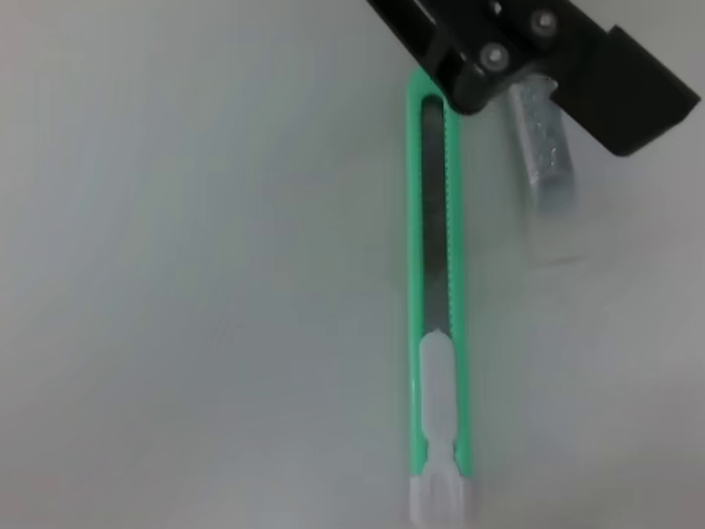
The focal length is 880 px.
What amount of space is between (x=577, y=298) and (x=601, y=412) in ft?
0.099

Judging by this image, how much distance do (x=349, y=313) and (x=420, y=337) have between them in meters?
0.024

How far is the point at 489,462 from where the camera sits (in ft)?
0.744

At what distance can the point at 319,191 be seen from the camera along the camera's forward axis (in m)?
0.253

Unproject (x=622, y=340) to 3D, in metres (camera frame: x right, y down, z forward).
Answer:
(0.071, 0.020, 0.233)

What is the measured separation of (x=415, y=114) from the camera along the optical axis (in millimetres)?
252

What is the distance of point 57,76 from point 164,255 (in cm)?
7.0

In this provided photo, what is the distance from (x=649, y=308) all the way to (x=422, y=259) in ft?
0.200

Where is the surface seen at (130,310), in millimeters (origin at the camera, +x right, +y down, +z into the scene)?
(-62, 13, 248)

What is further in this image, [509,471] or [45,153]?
[45,153]

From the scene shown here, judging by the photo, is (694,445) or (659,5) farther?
(659,5)

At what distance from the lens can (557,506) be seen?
0.729 ft

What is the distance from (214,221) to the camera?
253 millimetres

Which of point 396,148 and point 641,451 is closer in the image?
point 641,451

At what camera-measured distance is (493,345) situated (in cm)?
23.5

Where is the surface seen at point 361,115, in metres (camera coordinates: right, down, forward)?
(0.003, -0.044, 0.259)

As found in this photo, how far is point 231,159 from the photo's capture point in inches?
10.17

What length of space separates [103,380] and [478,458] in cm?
10.3

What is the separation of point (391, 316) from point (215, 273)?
51 mm

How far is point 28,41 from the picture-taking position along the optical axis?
0.277 m

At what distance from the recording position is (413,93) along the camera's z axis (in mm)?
254
